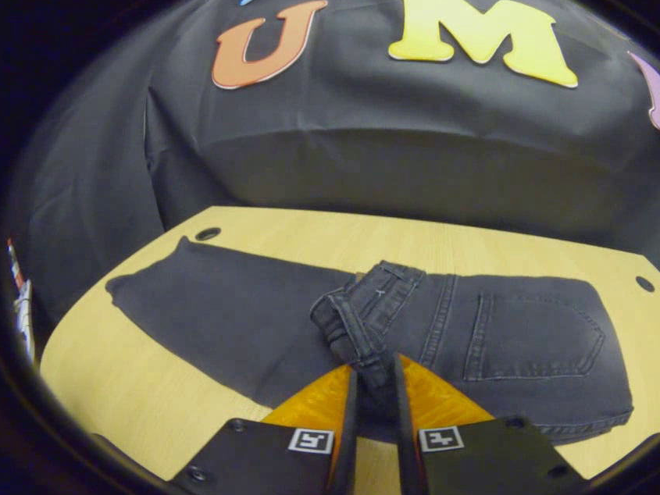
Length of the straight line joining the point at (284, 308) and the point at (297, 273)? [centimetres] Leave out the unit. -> 6.4
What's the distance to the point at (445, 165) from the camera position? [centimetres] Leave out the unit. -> 39.8
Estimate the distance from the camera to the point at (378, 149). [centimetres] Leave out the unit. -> 43.0
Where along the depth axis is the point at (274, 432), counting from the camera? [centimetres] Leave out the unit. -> 6.4
